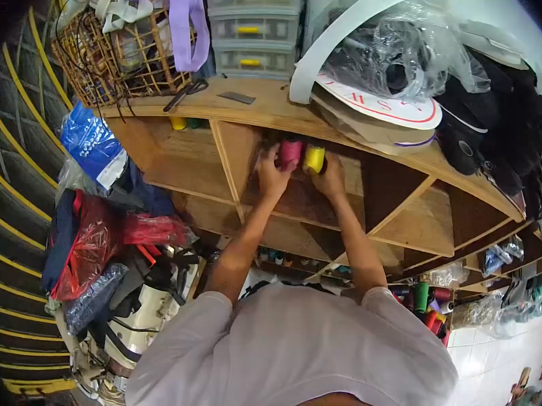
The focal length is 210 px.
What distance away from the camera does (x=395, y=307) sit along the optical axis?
0.865ft

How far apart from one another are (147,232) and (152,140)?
0.306 meters

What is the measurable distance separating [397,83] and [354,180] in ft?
1.316

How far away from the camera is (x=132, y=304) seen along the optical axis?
1.676ft

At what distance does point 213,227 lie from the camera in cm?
84.2

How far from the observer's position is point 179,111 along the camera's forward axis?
0.922 feet

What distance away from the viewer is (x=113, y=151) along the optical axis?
55.8 cm

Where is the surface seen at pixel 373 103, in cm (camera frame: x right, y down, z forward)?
(10.8, -10.8, 18.5)

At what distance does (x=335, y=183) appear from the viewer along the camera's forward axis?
1.476 feet

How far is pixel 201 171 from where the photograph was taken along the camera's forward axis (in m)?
0.596

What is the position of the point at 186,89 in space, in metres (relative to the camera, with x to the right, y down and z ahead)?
(-0.134, -0.181, 0.276)

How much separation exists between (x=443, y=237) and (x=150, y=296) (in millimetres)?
948

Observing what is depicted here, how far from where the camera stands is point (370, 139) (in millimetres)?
194

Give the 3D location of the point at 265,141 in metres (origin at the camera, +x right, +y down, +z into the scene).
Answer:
(-0.017, -0.178, 0.593)

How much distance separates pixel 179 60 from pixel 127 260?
0.602m

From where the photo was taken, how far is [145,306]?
1.742 feet
